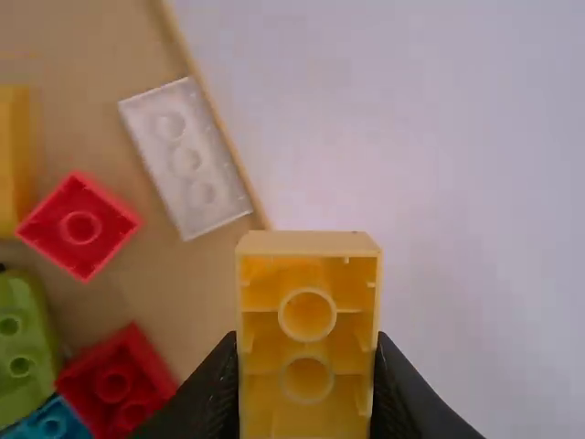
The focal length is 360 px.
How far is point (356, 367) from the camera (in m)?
0.083
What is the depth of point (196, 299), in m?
0.172
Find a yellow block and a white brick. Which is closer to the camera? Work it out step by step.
Yellow block: pixel (307, 351), depth ≈ 8.2 cm
White brick: pixel (185, 157), depth ≈ 15.6 cm
Compare the depths: 8.2 < 15.6
Answer: yellow block
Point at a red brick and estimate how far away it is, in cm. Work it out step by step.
Location: (79, 227)
Edges: (47, 199), (112, 257)
Size in the image = √((112 − 47)² + (257 − 199)²) = 87 px
Actual size ≈ 3.2 cm
Distance from the camera = focal length × actual size / size in the image = 360 × 3.2 / 87 = 13.2 cm
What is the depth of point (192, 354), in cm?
17.4
